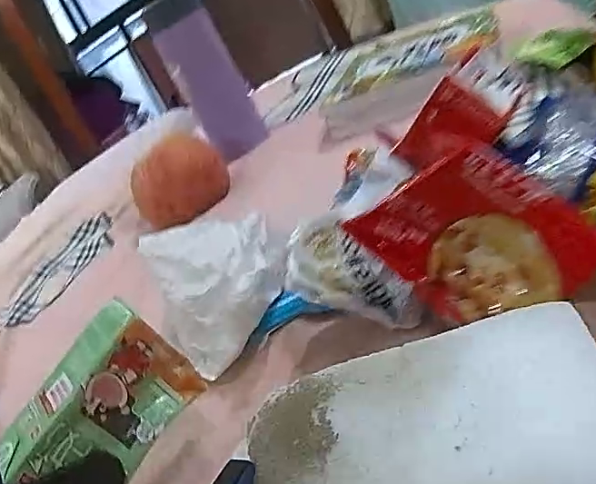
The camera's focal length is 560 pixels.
Question: What's the range from the camera to the spot seen at (449, 449)? (Unit: centimeters)
Answer: 9.3

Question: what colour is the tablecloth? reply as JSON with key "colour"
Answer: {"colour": "pink"}

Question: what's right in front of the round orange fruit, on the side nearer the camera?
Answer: a crumpled white bag or paper

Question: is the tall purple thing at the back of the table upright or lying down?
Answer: upright

